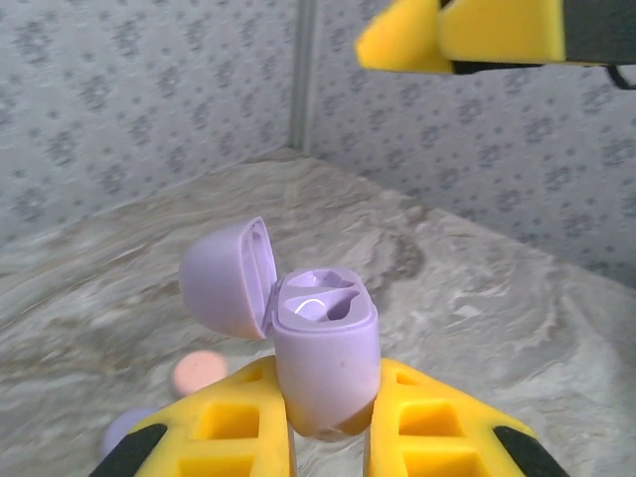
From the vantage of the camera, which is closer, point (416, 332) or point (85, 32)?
point (416, 332)

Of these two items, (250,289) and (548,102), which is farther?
(548,102)

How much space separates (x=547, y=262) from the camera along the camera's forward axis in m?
0.604

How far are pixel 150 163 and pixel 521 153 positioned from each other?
62.2cm

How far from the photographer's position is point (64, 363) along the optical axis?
1.208 ft

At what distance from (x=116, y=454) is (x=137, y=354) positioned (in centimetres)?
37.5

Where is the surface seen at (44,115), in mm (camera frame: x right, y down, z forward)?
(-354, -157, 490)

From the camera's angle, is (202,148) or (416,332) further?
(202,148)

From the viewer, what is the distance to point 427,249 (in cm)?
59.6

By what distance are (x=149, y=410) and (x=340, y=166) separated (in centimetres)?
67.2

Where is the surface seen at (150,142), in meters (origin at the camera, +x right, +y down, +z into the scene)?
(-0.278, -0.156, 0.627)

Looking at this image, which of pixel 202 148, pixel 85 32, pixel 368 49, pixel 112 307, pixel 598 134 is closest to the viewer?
pixel 368 49

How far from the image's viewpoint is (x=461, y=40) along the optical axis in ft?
0.437

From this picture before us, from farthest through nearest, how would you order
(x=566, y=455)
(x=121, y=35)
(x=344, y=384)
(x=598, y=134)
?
(x=598, y=134), (x=121, y=35), (x=566, y=455), (x=344, y=384)

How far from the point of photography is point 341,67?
0.776m

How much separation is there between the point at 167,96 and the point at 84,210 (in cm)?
21.7

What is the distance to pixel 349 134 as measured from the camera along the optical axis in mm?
846

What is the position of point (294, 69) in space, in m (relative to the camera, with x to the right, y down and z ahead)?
(-0.060, -0.362, 0.828)

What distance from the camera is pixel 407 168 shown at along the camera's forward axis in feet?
2.608

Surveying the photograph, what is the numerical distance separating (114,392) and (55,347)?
88mm

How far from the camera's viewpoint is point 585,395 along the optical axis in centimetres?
40.5

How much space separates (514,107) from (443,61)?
480mm

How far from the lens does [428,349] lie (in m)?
0.434
